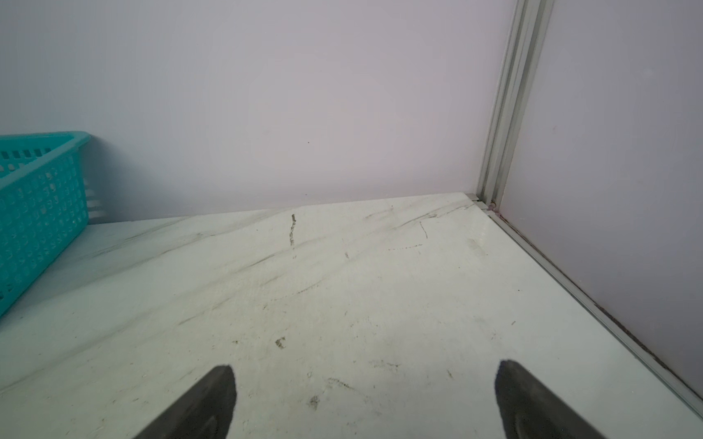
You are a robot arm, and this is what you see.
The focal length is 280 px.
Answer this for the image: the surface at (x=80, y=93) closer to the camera than the surface at (x=59, y=386)? Yes or no?
No

Distance of the aluminium rail at (x=603, y=316) from the lens?
0.260 m

Along the viewing direction, how far away is the surface at (x=348, y=67)?
0.370 m

depth from camera for the surface at (x=110, y=91)
0.348 m

Estimate the distance between the camera and the surface at (x=303, y=214).
0.399 m

What's the distance from my viewpoint to the surface at (x=606, y=97)?
0.284 m

How far does the aluminium rail at (x=603, y=316) sit from the surface at (x=286, y=160)?
0.414 m

